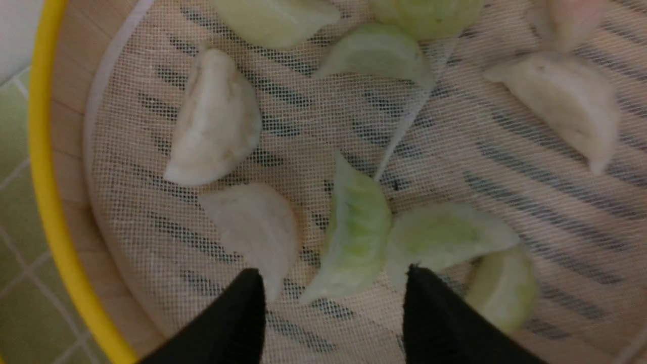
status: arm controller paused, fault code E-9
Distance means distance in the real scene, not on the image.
<question>Determine the distance from the point at [510, 239] to the point at [194, 326].</question>
<answer>The distance is about 12.2 cm.</answer>
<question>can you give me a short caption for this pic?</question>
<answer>green and white dumplings scattered on a mesh cloth in a round container, with dark gripper fingertips at the bottom.</answer>
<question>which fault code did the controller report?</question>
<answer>the controller reported fault code E-9.</answer>
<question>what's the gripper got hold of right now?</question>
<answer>nothing that i can see</answer>
<question>Find the depth of the point at [119, 67].</question>
<answer>The depth is 16.9 cm.</answer>
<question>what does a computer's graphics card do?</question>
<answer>it handles the work of drawing images and video for the screen.</answer>
<question>From the camera, how far is the green dumpling at [357, 230]?</question>
<answer>16.7 cm, roughly.</answer>
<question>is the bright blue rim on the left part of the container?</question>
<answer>the rim on the left does look like part of the container, but it's yellow, not blue.</answer>
<question>Let me know the depth of the whitish dumpling at [253, 230].</question>
<answer>The camera is 16.4 cm from the whitish dumpling at [253, 230].</answer>
